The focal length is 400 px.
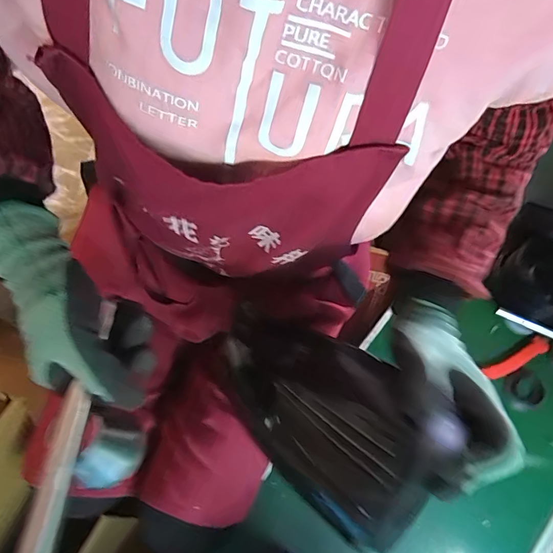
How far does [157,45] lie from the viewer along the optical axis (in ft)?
0.607

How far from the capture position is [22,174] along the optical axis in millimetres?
289

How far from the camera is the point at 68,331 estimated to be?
10.15 inches

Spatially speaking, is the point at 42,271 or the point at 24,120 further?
the point at 24,120

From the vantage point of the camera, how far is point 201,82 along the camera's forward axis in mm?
197

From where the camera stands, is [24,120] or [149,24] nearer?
[149,24]

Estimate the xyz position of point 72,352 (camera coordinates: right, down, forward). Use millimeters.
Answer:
(-137, 51, 259)

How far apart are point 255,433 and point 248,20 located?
0.303 meters

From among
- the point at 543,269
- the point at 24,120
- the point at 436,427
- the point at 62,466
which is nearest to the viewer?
the point at 62,466

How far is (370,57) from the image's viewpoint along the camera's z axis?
0.191m

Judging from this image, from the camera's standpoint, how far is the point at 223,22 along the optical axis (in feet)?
0.586

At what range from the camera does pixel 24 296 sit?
268mm

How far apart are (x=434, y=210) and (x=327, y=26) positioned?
0.757 feet

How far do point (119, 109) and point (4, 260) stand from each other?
137mm

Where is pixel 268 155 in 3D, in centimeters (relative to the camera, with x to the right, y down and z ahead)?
(-0.5, -6.7, 22.6)

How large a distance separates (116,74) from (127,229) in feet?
1.001

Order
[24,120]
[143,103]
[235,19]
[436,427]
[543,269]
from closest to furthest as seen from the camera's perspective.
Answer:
[235,19]
[143,103]
[436,427]
[24,120]
[543,269]

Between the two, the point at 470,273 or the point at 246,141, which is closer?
the point at 246,141

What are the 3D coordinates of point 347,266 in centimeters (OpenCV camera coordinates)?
(8.8, -1.2, 50.2)

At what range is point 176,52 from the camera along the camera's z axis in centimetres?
18.6

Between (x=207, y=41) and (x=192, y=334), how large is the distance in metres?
0.380

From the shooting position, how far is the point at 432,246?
0.365 m

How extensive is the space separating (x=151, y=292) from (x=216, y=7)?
0.354 meters
